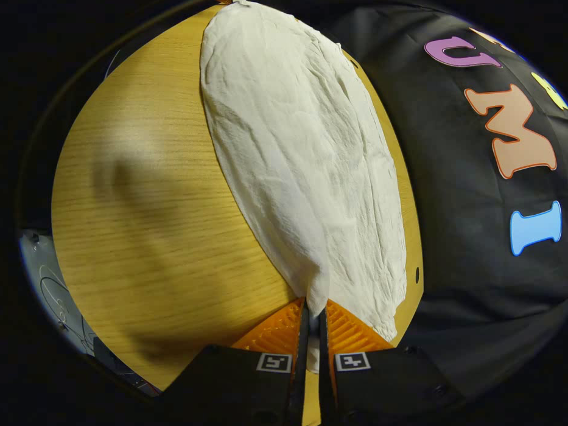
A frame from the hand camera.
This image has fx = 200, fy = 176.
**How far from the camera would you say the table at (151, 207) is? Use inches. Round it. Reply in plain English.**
Depth: 3 inches.

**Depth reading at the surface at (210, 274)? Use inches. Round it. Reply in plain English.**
Roughly 4 inches from the viewpoint.

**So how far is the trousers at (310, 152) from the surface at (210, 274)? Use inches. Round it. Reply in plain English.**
Best guess: 6 inches.

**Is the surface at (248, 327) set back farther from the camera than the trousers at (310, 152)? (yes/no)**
no

